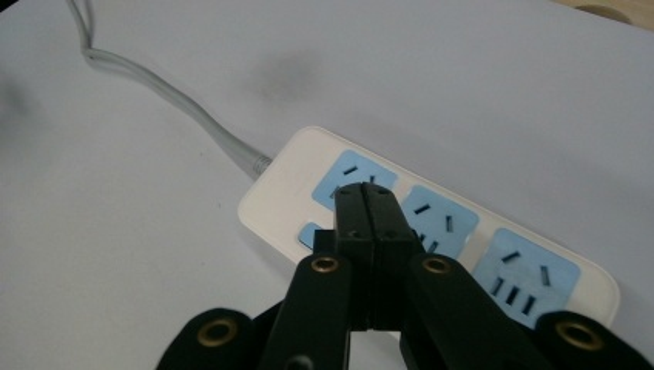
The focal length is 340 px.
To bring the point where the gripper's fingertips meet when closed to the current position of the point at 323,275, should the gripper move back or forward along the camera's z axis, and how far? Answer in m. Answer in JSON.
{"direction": "back", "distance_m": 0.052}

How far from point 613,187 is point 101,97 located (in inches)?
15.00

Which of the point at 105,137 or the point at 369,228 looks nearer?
the point at 369,228

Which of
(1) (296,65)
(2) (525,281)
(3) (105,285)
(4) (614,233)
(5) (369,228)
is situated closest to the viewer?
(5) (369,228)

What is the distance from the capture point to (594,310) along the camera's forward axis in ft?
0.417

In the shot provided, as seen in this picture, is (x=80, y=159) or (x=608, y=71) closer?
(x=608, y=71)

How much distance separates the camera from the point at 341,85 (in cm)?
23.9

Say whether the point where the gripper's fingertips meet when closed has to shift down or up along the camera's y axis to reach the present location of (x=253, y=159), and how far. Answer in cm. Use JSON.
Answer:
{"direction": "up", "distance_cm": 2.4}

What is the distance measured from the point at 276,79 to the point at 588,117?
20.2cm

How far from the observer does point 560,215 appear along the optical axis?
0.168 metres

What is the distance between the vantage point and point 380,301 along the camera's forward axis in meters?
0.069

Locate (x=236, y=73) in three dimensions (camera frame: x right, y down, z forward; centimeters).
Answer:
(-7.3, -9.1, 27.2)

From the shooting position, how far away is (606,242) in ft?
0.522

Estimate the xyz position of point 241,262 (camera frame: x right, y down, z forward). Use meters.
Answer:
(-0.050, 0.046, 0.198)

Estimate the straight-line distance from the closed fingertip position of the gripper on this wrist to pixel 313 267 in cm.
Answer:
5.2

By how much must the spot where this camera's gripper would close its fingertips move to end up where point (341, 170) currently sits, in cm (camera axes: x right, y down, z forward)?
(-0.1, -1.4, 6.4)

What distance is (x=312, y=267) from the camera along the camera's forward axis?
0.063m

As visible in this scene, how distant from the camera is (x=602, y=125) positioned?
180 mm

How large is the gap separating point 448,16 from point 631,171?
15.3cm

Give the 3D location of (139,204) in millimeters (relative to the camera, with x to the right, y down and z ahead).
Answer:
(-132, 14, 236)

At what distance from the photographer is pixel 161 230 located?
22.2cm

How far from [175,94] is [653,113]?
12.45 inches

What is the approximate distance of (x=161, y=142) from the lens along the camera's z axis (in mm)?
258

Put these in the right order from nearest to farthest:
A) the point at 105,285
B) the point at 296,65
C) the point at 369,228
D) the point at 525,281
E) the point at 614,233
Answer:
the point at 369,228, the point at 525,281, the point at 614,233, the point at 105,285, the point at 296,65

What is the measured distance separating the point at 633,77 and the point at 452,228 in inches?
5.74

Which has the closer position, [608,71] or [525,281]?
[525,281]
